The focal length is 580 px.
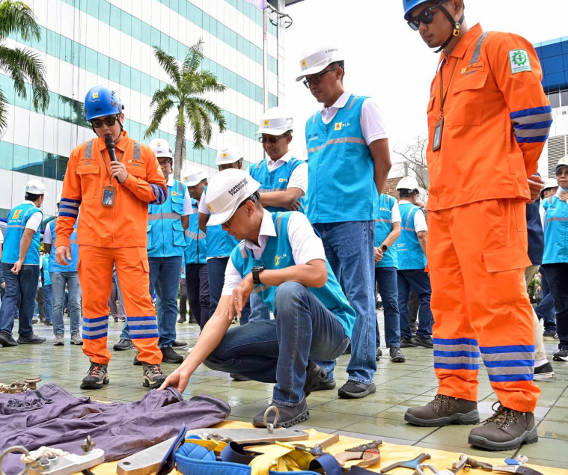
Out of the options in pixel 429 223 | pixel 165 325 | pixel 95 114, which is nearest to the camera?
pixel 429 223

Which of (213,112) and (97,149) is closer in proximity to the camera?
(97,149)

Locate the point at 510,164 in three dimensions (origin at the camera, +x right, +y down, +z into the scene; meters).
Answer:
(1.19, -0.38, 3.01)

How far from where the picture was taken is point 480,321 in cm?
303

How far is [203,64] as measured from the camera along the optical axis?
41.6 m

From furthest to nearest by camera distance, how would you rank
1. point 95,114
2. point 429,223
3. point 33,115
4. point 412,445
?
point 33,115 → point 95,114 → point 429,223 → point 412,445

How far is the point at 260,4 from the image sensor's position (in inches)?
765

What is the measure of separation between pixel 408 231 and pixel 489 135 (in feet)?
18.0

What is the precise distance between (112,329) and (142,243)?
308 inches

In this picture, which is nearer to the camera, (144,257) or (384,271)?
(144,257)

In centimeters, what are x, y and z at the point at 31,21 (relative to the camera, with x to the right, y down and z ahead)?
(-1046, -895, 2405)

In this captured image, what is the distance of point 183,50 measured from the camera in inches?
1593

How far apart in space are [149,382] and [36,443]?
1.96 metres

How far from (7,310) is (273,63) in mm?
44676

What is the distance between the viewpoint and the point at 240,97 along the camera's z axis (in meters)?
45.5

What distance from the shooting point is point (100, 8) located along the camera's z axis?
33.4 m

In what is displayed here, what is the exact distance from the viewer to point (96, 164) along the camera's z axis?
5.07 meters

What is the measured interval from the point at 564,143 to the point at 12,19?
141ft

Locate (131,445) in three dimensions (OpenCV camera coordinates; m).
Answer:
(-0.75, 1.03, 2.85)

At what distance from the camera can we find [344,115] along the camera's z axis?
14.8ft

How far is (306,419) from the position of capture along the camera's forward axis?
3500mm

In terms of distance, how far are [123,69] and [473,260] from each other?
34.9m

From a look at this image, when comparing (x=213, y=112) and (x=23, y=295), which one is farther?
(x=213, y=112)
